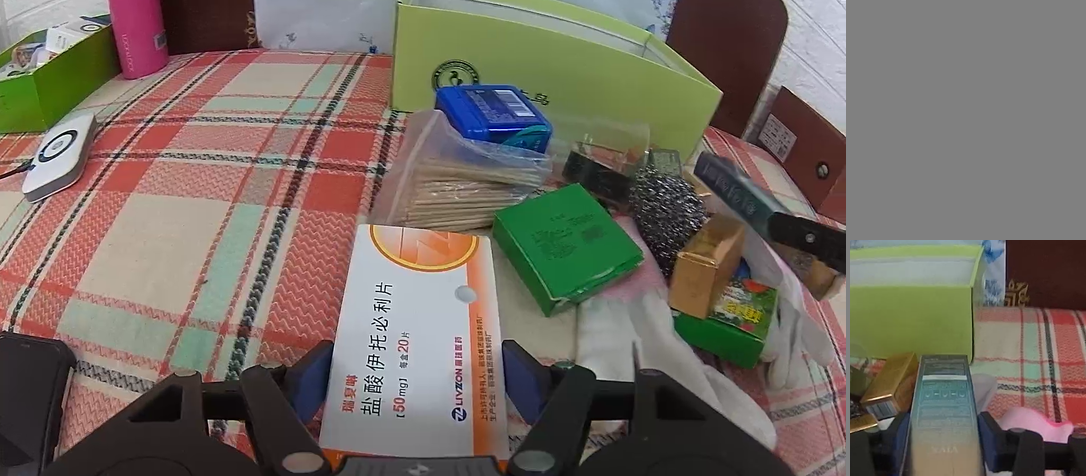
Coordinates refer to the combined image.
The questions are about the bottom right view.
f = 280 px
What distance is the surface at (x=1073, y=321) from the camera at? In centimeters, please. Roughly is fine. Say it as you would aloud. Thirty-seven centimetres
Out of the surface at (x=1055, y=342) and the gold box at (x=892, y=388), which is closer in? The gold box at (x=892, y=388)
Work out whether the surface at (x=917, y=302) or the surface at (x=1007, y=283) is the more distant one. The surface at (x=1007, y=283)
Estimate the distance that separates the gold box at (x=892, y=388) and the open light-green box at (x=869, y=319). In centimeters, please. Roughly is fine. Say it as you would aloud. Ten centimetres
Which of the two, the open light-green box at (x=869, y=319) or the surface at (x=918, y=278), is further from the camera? The surface at (x=918, y=278)
